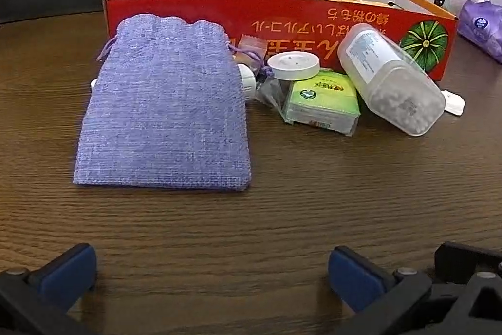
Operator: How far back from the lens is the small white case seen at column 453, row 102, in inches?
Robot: 10.7 in or so.
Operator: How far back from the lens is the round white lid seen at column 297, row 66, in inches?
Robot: 10.2 in or so.
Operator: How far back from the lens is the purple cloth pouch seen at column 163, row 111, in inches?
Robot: 8.2 in or so.
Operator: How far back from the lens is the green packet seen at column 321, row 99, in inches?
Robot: 9.3 in or so.
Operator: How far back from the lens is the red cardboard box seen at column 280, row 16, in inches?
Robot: 10.8 in or so.
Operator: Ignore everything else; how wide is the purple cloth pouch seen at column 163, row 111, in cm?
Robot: Just about 9.6 cm.
